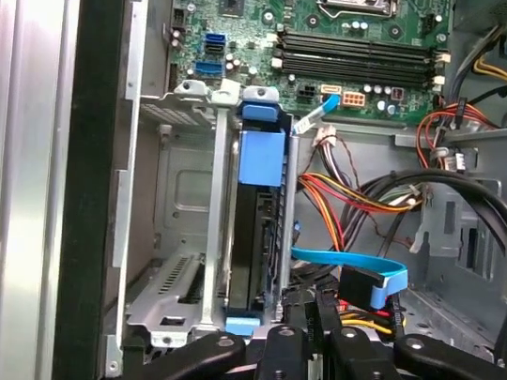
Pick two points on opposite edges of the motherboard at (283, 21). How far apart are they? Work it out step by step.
True size ≈ 24.7 cm
Edges: (173, 15), (448, 31)
Size in pixels = √((448 - 173)² + (31 - 15)²) = 275 px
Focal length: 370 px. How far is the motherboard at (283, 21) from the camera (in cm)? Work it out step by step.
Depth = focal length × true size / size in pixels = 370 × 24.7 / 275 = 33.2 cm
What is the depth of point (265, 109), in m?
0.178
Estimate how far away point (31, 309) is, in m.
0.329
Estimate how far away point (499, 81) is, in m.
0.355
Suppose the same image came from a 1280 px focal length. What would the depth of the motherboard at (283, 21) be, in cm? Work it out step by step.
Depth = focal length × true size / size in pixels = 1280 × 24.7 / 275 = 115.0 cm
